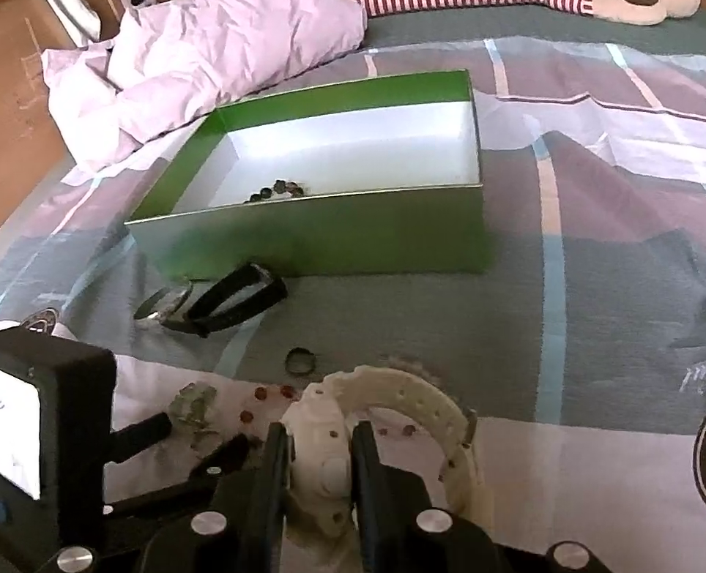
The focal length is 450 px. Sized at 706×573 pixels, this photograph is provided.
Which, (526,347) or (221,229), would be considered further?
(221,229)

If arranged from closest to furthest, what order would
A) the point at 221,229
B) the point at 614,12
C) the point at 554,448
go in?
1. the point at 554,448
2. the point at 221,229
3. the point at 614,12

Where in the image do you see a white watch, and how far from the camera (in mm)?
[323,468], 100 mm

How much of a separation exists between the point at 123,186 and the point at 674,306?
62.4cm

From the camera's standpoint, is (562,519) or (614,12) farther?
(614,12)

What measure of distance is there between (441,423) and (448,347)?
0.445 feet

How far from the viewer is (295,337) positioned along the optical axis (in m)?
0.305

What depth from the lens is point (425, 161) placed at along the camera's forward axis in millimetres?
418

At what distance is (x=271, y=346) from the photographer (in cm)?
30.3

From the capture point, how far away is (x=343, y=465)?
0.101 meters

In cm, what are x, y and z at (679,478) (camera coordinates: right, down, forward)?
(17.7, 9.6, 17.8)

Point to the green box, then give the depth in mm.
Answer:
[330, 241], 311 mm

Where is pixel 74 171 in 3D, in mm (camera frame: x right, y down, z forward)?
(-472, -208, 650)

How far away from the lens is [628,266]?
0.917 feet

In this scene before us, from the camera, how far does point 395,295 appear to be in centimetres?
31.1

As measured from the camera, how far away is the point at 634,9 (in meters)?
0.638

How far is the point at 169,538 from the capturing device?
2.49 inches

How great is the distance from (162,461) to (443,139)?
0.382m

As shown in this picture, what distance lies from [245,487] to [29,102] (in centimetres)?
81.6
